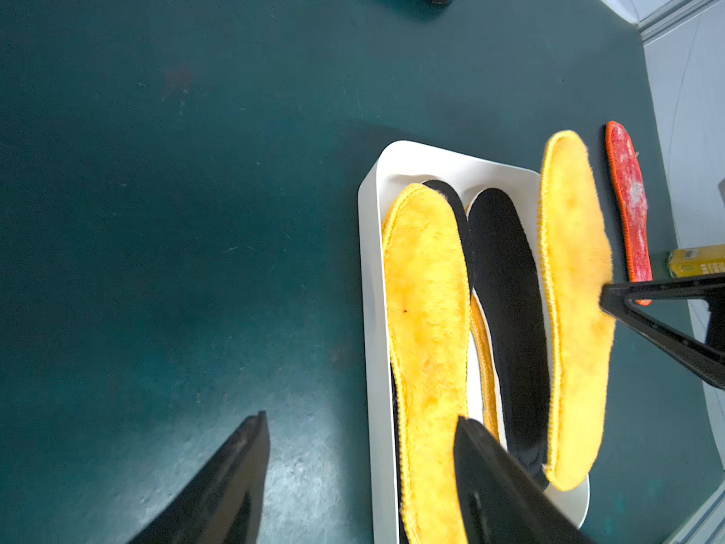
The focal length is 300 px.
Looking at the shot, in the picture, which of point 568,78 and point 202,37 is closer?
point 202,37

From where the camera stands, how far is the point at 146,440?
15.0cm

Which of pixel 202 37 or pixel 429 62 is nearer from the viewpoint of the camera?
pixel 202 37

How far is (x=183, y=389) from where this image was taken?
15.9cm

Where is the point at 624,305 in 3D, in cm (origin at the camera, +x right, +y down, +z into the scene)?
(17.7, 2.1, 20.5)

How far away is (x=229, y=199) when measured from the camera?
0.582 ft

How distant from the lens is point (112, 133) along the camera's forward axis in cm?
15.4

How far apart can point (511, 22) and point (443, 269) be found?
0.303m

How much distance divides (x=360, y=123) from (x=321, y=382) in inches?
6.82

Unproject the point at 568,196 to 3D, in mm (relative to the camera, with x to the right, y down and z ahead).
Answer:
(143, -49, 208)

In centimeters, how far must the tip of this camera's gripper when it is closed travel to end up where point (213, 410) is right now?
10.7

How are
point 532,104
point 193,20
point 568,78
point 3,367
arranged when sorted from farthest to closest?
point 568,78 > point 532,104 > point 193,20 > point 3,367

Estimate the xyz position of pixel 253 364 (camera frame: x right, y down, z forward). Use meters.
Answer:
(-0.063, 0.049, 0.175)

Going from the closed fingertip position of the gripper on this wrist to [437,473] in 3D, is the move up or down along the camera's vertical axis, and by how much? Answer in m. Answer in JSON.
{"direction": "down", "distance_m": 0.066}

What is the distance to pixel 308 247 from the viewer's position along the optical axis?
19.7 centimetres

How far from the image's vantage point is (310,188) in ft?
0.660

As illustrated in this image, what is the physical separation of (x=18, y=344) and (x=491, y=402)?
27.7 centimetres

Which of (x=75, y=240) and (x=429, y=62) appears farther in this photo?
(x=429, y=62)

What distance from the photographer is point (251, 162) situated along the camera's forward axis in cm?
18.5

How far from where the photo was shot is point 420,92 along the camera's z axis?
0.255 m

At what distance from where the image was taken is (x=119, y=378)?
147mm

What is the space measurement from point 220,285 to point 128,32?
0.136m

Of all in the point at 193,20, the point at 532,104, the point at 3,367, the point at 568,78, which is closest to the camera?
the point at 3,367

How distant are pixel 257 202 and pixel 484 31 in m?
0.293

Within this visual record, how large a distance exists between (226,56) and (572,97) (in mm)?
407

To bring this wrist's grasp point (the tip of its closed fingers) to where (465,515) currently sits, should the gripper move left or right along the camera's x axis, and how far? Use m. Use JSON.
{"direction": "right", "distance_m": 0.028}

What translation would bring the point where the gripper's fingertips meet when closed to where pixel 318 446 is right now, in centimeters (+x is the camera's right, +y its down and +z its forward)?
(-2.7, 5.1, 9.2)
